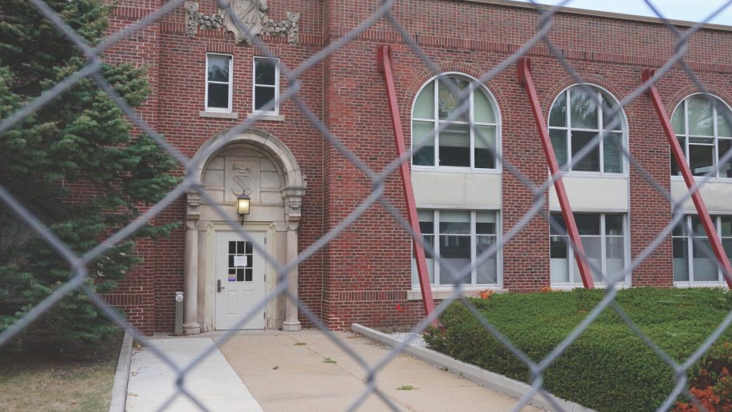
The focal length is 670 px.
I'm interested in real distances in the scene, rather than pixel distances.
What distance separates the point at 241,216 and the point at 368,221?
2.80 metres

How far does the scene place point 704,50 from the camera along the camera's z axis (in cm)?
1710

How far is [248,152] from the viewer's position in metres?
15.0

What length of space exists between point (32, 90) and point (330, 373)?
6016mm

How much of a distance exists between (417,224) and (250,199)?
383cm

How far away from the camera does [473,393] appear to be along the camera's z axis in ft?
27.8

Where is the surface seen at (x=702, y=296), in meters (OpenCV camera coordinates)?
(4.87, 1.31, 9.68)

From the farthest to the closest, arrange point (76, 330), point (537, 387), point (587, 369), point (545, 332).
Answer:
point (76, 330), point (545, 332), point (587, 369), point (537, 387)

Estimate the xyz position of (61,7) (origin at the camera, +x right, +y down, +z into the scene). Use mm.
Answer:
(-4494, -2927, 9865)

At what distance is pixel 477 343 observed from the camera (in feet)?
31.1

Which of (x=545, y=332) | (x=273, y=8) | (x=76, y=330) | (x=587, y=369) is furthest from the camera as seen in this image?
(x=273, y=8)

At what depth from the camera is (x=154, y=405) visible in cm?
763

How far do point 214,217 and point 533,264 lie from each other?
7353 millimetres

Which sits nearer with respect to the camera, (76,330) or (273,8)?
(76,330)

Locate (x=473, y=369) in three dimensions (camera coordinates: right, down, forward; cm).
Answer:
(150, 227, 927)

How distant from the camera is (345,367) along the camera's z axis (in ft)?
33.9

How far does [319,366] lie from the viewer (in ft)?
34.2

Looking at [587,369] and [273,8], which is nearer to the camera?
[587,369]

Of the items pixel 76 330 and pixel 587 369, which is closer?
pixel 587 369

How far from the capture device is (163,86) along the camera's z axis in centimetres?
1418

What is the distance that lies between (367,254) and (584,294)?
195 inches

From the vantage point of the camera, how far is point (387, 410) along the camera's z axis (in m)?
7.52

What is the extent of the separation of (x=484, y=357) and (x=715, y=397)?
12.8 ft
